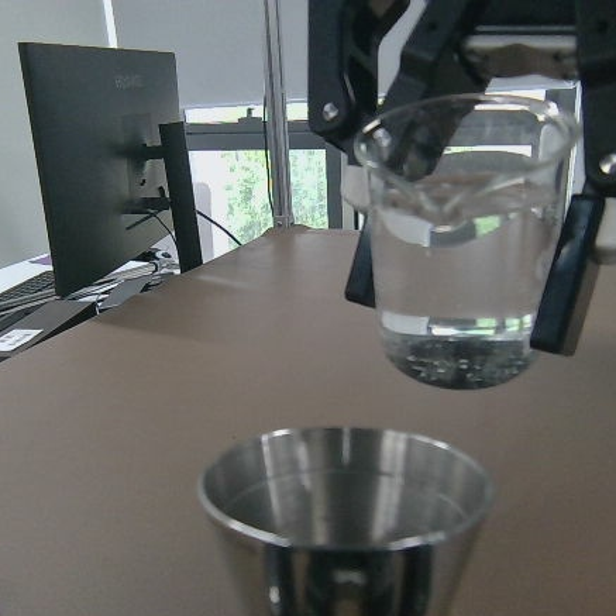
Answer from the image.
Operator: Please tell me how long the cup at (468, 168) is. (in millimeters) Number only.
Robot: 73
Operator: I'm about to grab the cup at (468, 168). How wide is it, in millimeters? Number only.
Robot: 46
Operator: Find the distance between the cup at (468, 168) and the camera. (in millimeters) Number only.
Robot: 155
